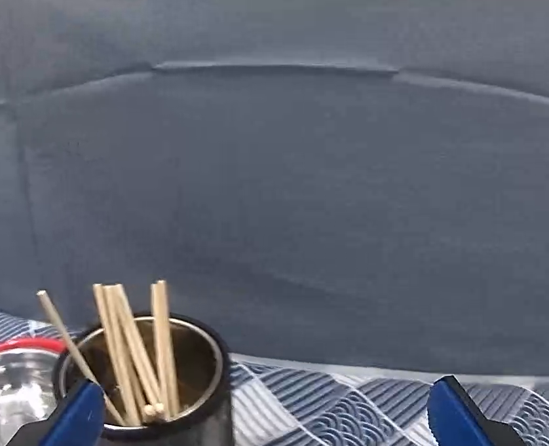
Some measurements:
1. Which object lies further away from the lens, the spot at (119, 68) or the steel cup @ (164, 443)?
spot at (119, 68)
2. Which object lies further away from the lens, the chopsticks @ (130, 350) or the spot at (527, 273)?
spot at (527, 273)
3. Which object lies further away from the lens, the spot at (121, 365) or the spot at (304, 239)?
spot at (304, 239)
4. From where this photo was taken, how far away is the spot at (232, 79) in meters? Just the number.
0.327
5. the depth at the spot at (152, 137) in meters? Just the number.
0.359
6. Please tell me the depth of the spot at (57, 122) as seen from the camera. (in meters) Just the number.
0.371
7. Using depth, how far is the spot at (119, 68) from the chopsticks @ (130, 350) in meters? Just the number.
0.254
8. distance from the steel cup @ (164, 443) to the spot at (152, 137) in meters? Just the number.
0.272
